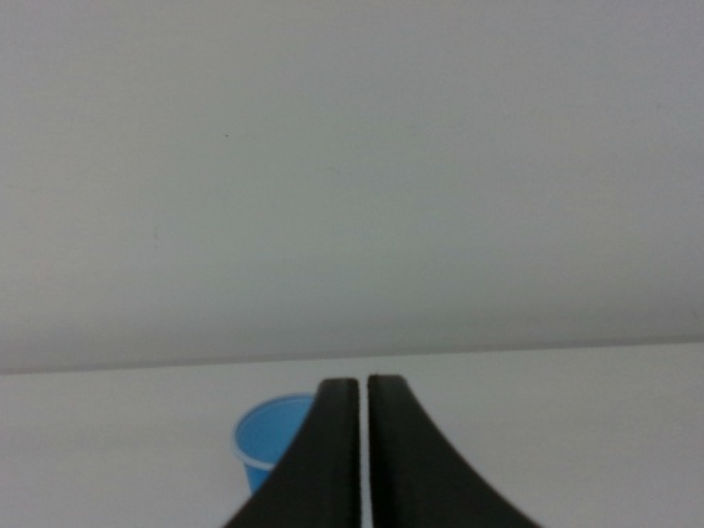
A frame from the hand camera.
Does point (151,490) fall at a range of less than 30 cm from the camera?
no
Camera distance of the cup at (267,439)?
39.5 cm
From the camera, how far is point (613,60)?
58.5 cm
How far away from the viewer does point (603,474) sit?
43.8 cm
Along the viewing direction, how far away is point (386,129)?
60.5 cm
Give an estimate of the distance between the cup at (267,439) and point (603,474).
22.1 cm
How far is point (393,104) from me, looking through this camera?
59.7 cm
